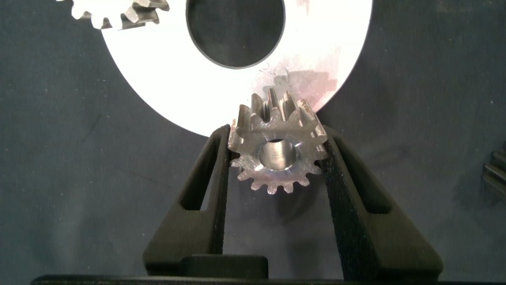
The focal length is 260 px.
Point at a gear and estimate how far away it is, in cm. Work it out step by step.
Position in the image: (278, 134)
Edges: (230, 131), (327, 155)
Apparent size = √((327 − 230)² + (155 − 131)²) = 100 px
True size ≈ 4.0 cm
Distance from the camera = focal length × true size ÷ apparent size = 260 × 4.0 ÷ 100 = 10.4 cm
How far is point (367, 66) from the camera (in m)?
0.148
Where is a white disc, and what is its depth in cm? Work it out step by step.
Position in the image: (195, 90)
Edges: (119, 68), (352, 68)
Apparent size = 352 − 119 = 233 px
True size ≈ 12.8 cm
Distance from the camera = focal length × true size ÷ apparent size = 260 × 12.8 ÷ 233 = 14.3 cm
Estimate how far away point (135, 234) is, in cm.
20.2
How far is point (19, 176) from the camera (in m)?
0.175
